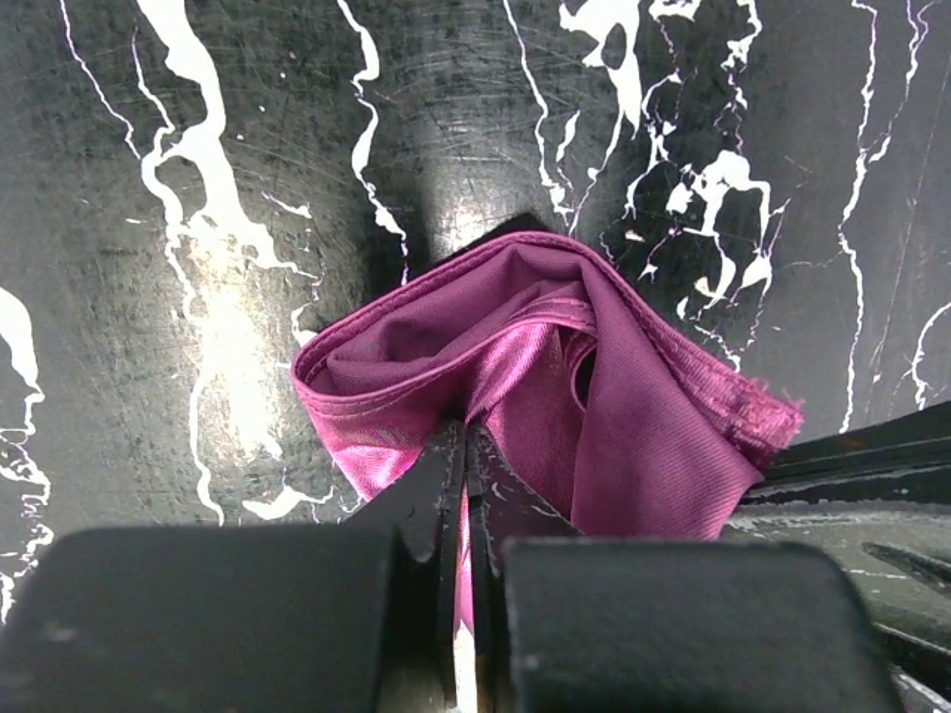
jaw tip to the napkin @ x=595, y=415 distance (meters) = 0.037
